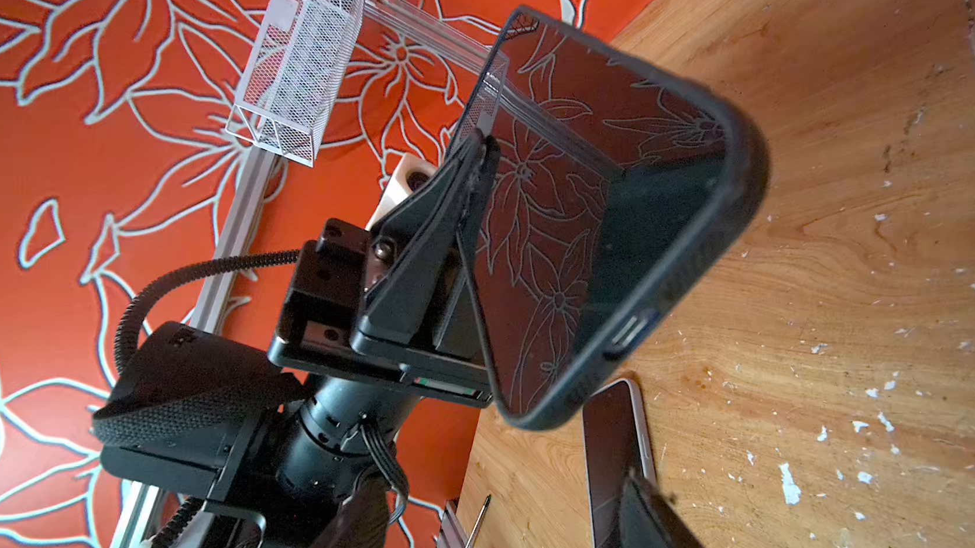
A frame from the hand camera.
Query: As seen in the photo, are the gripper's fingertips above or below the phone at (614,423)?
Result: Below.
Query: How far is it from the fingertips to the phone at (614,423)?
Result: 28.2 cm.
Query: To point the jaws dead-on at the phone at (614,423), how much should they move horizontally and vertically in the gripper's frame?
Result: Right 9.9 cm and down 18.1 cm.
